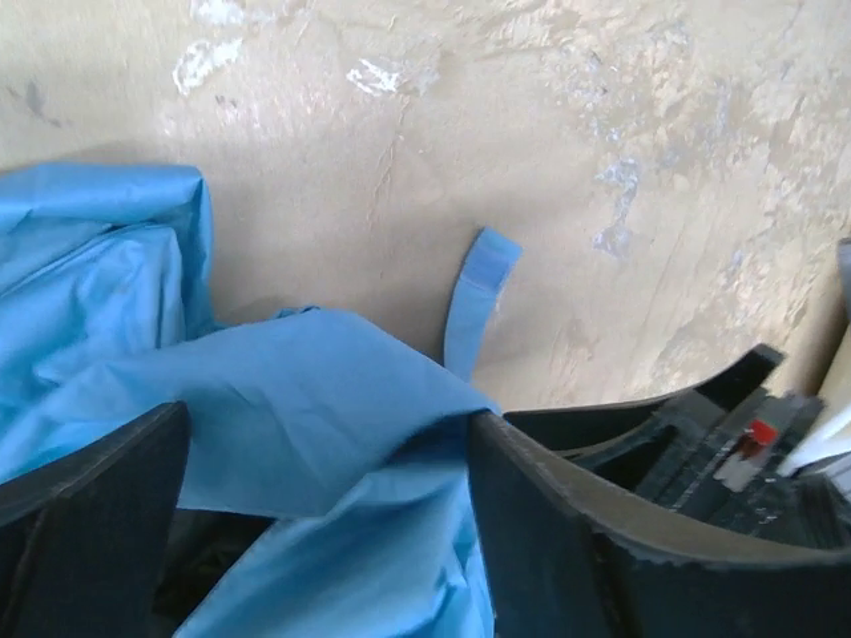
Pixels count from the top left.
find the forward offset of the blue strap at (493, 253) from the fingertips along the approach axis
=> approx. 15.2 cm
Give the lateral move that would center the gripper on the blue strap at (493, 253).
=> right: 8.2 cm
